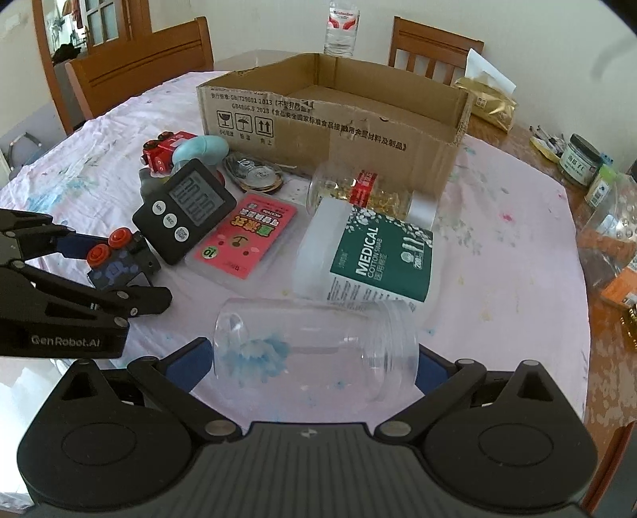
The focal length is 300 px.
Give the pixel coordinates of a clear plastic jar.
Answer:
(315, 347)

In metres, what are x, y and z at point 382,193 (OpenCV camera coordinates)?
(0.050, -0.057, 0.198)

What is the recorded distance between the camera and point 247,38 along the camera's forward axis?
1.199m

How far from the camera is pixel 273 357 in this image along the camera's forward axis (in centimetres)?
11.4

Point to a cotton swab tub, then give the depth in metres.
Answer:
(378, 255), 0.159 metres

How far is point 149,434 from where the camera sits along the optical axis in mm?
49

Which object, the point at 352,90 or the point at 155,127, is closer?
the point at 155,127

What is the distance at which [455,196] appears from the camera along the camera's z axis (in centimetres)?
26.5

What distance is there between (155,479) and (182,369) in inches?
2.56

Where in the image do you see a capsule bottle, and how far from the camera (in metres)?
(358, 191), 0.196 metres

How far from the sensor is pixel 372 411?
5.74 inches

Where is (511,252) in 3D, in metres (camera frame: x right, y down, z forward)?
(0.182, -0.019, 0.224)

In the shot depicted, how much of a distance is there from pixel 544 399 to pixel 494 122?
1.806 feet

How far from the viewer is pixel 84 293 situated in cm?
10.9

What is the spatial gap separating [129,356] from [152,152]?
0.678ft

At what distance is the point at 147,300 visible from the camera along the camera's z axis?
15.4 centimetres

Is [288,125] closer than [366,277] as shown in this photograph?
No

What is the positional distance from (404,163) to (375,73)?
0.863 feet

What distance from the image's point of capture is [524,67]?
0.744 m

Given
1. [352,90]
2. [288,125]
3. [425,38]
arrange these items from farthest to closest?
[425,38]
[352,90]
[288,125]
